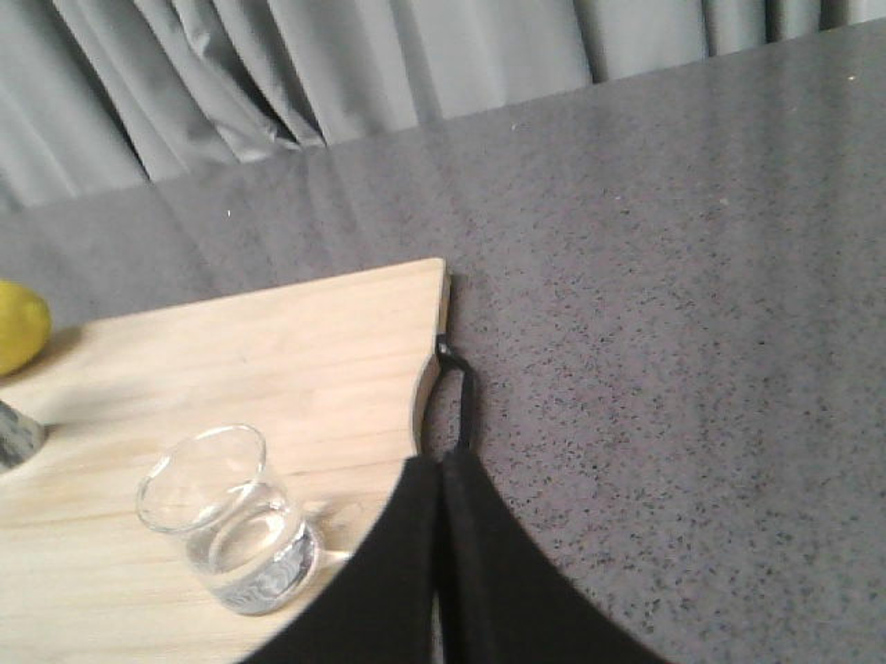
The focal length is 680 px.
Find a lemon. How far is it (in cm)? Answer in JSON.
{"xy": [25, 321], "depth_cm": 45.4}
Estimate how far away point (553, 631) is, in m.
0.066
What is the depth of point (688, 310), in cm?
36.7
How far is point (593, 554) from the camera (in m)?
0.269
